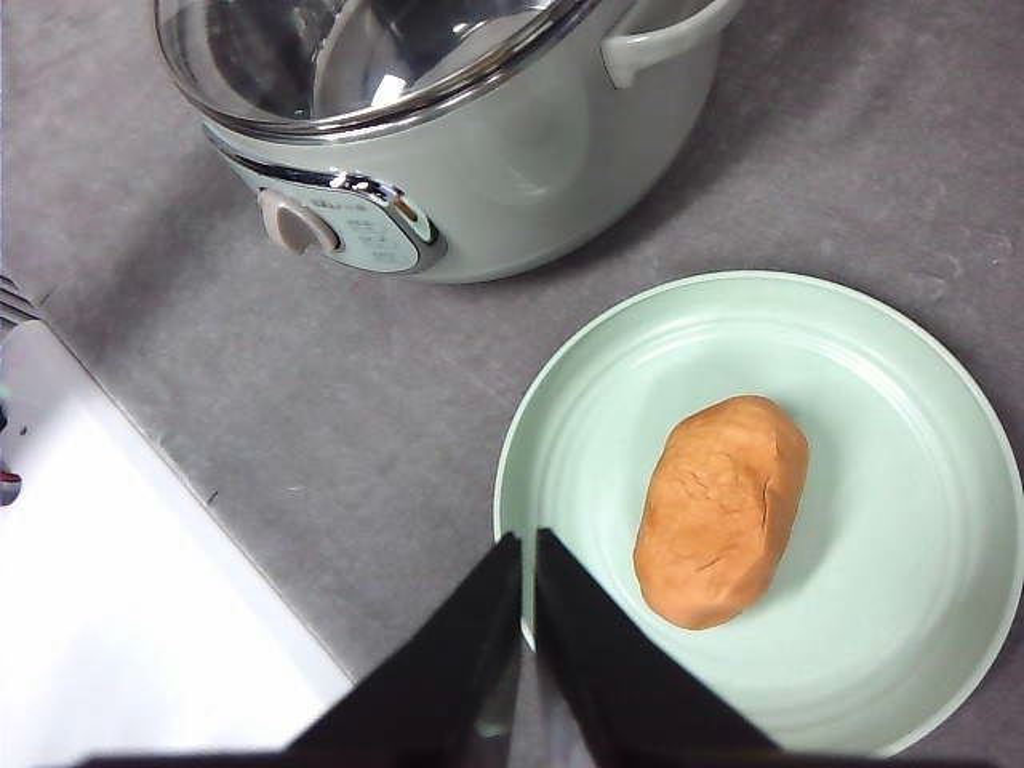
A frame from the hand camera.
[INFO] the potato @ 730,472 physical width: 5.4 centimeters
